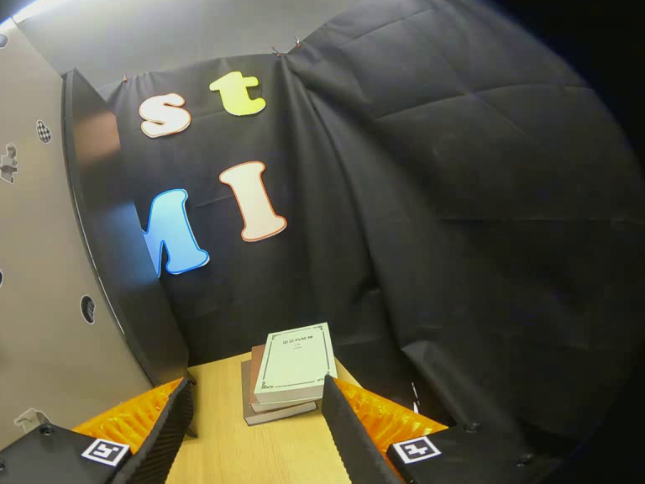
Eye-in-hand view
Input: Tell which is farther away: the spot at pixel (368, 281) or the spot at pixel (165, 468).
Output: The spot at pixel (368, 281) is farther.
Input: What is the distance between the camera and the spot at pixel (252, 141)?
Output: About 87.5 centimetres from the camera.
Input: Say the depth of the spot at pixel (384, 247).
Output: The spot at pixel (384, 247) sits about 86.1 centimetres away.
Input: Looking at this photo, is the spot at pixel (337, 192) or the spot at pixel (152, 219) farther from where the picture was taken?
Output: The spot at pixel (337, 192) is deeper.
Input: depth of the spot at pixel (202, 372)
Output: Roughly 67.0 centimetres.
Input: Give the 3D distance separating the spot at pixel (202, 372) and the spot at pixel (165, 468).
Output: ~76.8 centimetres
